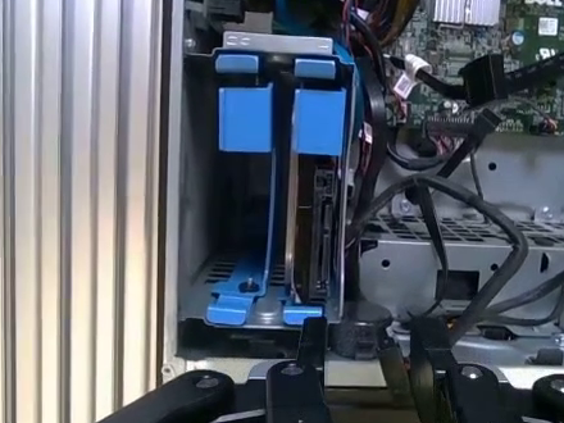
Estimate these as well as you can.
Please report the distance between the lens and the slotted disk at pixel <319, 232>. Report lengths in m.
0.219 meters
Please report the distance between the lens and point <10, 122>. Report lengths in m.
0.365 meters
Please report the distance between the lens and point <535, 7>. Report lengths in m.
0.318 meters
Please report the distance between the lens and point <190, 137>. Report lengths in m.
0.223 meters
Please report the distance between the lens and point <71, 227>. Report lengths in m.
0.376 meters
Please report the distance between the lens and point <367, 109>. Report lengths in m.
0.241 meters
